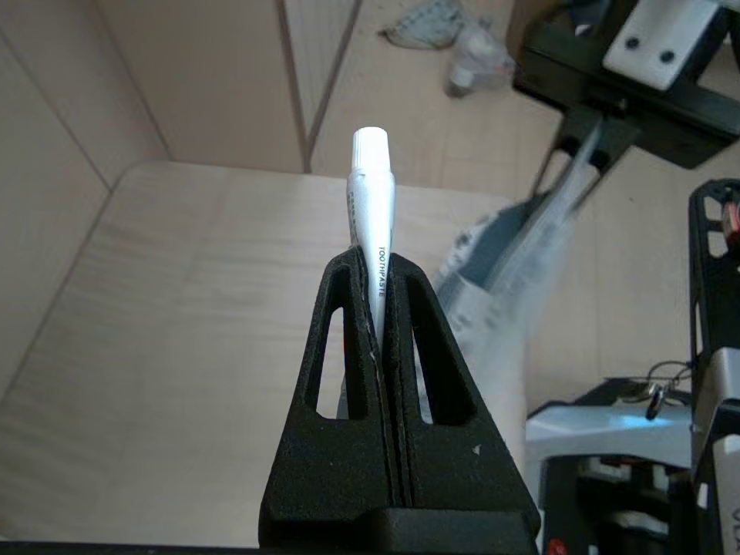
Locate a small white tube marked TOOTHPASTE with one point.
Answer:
(368, 200)

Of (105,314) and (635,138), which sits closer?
(635,138)

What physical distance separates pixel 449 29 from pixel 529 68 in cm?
161.9

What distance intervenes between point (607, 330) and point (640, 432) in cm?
38.8

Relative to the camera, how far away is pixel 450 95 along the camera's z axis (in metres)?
1.601

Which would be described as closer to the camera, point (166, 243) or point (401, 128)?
point (166, 243)

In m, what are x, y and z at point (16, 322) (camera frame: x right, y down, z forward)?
(-0.266, 0.034, 0.355)

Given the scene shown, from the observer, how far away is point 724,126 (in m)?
0.235

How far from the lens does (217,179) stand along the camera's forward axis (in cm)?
43.6

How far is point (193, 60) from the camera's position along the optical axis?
1.169 ft

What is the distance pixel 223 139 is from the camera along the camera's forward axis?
41.6 centimetres

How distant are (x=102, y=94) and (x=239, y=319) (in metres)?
0.215

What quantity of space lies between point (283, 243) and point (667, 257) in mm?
1158

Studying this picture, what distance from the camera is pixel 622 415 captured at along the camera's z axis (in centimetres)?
82.4

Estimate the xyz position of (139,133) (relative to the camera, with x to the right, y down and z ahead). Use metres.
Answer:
(-0.202, -0.126, 0.427)

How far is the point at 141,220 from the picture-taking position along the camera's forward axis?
41.6 centimetres

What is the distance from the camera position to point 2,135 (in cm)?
31.5

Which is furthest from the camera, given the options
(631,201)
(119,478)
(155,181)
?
(631,201)
